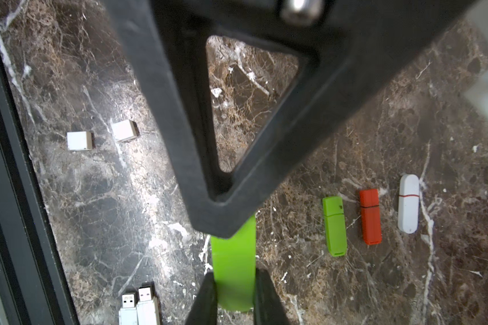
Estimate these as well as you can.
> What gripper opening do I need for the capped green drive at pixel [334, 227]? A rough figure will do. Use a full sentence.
The capped green drive at pixel [334, 227] measures 2 centimeters across.
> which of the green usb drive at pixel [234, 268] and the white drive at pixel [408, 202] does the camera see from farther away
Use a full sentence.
When the green usb drive at pixel [234, 268] and the white drive at pixel [408, 202] are compared by camera distance, the farther is the white drive.
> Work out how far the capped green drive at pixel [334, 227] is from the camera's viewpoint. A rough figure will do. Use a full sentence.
The capped green drive at pixel [334, 227] is at a depth of 20 centimeters.
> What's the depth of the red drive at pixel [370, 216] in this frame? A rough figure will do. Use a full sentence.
From the viewpoint of this photo, the red drive at pixel [370, 216] is 21 centimeters away.
